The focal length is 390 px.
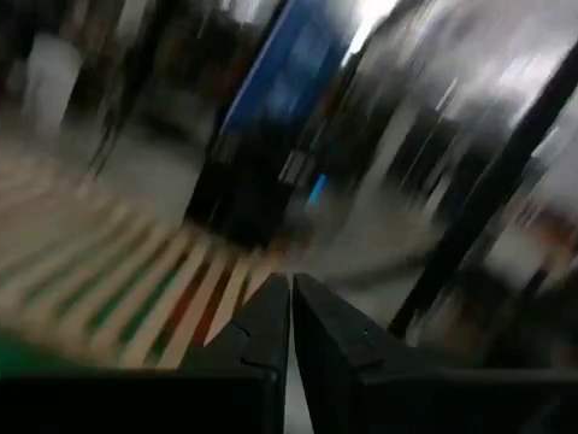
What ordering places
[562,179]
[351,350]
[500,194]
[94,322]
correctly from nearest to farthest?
1. [351,350]
2. [94,322]
3. [500,194]
4. [562,179]

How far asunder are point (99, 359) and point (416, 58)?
302.3 centimetres

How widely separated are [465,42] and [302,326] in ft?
10.49

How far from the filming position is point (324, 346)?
0.07 meters

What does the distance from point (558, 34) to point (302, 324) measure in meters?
3.40

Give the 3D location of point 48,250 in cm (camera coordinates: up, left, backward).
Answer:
(-3.0, 21.9, -33.6)

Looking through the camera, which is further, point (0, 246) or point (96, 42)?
point (96, 42)

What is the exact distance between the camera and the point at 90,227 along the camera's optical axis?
15.74 inches

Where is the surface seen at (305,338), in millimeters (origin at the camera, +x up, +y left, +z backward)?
(-27, -3, -87)

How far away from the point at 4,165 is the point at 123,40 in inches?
122.82

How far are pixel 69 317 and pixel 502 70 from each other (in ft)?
10.44

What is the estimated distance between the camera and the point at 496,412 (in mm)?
38

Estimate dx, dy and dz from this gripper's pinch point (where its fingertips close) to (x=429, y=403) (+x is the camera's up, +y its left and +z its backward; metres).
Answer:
(0.002, -0.013, 0.070)

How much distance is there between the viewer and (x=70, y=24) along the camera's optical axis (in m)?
3.07

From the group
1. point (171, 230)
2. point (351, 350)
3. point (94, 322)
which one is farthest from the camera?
point (171, 230)

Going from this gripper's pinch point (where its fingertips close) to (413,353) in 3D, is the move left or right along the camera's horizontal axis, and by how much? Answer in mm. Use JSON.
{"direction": "right", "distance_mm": 20}

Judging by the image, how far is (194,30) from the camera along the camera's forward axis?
9.643ft

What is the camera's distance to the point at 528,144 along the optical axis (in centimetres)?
69.2

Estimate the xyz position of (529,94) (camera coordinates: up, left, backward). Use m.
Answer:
(0.831, -1.625, -2.791)

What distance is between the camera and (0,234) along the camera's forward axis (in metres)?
0.32

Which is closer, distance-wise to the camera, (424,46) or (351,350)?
(351,350)

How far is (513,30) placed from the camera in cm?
274.9

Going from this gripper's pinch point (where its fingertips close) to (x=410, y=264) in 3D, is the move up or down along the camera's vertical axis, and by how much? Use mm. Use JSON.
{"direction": "down", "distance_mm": 72}

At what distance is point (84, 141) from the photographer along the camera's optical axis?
9.818ft

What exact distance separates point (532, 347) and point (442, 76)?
96.59 inches

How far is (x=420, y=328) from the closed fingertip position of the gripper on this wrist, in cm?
73.7
